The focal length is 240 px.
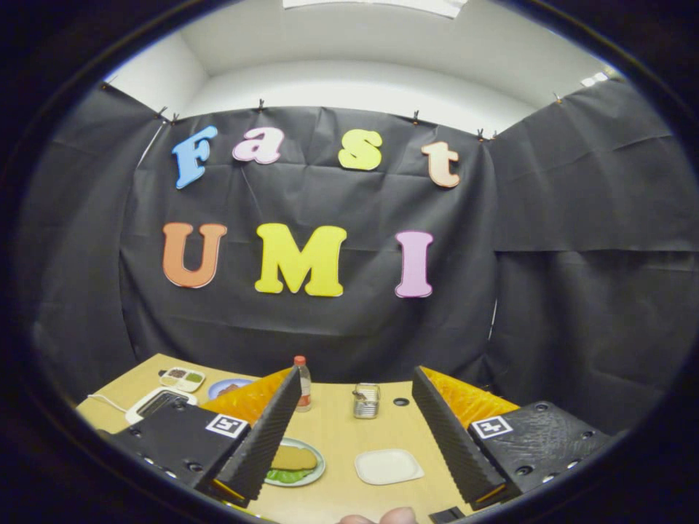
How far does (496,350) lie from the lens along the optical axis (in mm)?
834

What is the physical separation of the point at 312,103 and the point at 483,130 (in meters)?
0.971

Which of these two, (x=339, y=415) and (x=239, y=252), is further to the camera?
(x=239, y=252)

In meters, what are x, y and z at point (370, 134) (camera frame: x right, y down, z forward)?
(0.087, -0.687, 0.940)

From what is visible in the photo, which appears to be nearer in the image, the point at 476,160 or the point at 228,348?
the point at 228,348

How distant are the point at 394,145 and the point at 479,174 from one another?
1.507 feet

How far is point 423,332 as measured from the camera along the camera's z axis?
0.957 metres

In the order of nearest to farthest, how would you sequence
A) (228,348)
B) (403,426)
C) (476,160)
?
1. (403,426)
2. (228,348)
3. (476,160)

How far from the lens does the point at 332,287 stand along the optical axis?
3.054 ft

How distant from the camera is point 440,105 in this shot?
96.9 cm

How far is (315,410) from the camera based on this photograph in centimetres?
58.9

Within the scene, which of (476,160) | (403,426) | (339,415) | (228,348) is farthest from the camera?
(476,160)

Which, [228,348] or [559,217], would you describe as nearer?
[559,217]

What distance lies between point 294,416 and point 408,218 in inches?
37.38

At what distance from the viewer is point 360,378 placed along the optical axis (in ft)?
3.013

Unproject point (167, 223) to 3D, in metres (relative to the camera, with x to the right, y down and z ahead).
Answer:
(-0.846, -0.206, 0.823)

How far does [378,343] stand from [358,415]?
0.419m

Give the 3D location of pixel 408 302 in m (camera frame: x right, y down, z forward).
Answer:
(0.246, 0.193, 0.945)

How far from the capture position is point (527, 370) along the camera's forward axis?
0.621 meters

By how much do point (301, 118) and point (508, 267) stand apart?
125.3 centimetres

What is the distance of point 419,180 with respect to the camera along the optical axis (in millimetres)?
956

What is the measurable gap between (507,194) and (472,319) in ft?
2.299

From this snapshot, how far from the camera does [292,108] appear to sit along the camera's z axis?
0.894m
